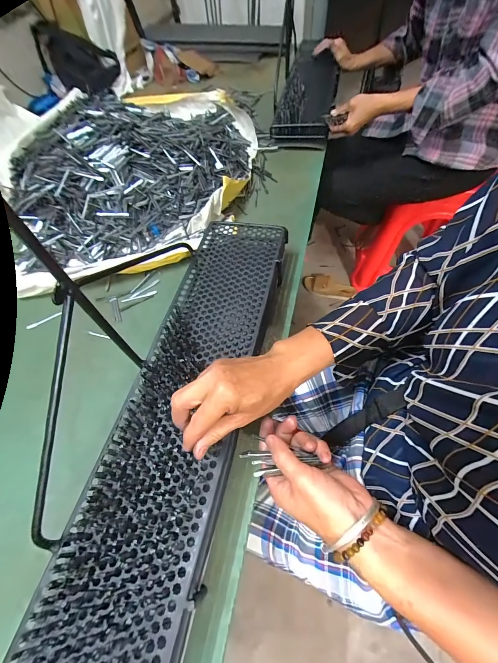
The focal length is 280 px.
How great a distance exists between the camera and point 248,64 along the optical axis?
119.3cm

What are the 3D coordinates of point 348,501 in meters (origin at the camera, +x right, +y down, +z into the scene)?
(0.084, 0.143, 0.235)

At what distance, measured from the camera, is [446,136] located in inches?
28.98

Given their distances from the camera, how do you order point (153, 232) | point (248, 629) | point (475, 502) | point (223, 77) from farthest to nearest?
point (223, 77)
point (248, 629)
point (153, 232)
point (475, 502)

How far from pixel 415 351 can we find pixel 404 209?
716mm

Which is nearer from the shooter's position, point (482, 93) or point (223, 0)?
point (482, 93)

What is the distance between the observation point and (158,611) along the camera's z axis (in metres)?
0.247

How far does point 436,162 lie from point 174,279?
0.751 metres

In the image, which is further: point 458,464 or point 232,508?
point 232,508

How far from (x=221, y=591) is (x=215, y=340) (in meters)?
0.288

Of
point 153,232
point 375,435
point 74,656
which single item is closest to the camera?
point 74,656

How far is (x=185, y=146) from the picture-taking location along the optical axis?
27.01 inches

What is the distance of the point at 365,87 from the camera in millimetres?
1494

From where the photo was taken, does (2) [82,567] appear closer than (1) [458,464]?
No

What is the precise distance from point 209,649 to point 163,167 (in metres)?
0.830

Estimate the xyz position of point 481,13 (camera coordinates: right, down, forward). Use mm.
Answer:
(475, -652, 573)

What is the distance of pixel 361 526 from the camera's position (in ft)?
0.726

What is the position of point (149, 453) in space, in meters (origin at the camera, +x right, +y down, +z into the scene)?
(-0.112, 0.137, 0.315)

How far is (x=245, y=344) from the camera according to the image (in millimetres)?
390

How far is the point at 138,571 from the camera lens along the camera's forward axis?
0.864ft

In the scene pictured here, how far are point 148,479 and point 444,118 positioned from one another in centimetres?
93.7

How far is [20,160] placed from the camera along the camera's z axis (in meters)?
0.702

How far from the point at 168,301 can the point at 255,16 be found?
2003 mm
